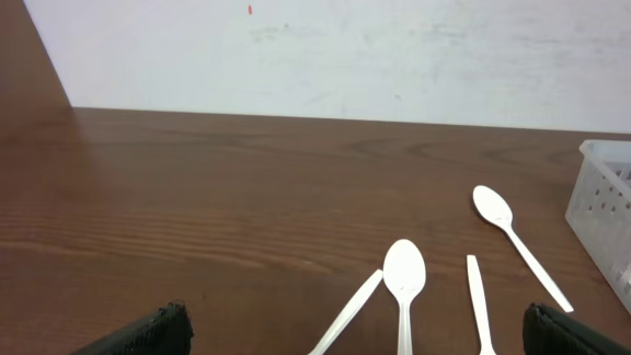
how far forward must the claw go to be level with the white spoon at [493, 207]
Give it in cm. 27.9
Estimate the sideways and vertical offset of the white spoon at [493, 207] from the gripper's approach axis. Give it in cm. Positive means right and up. (15.6, -11.1)
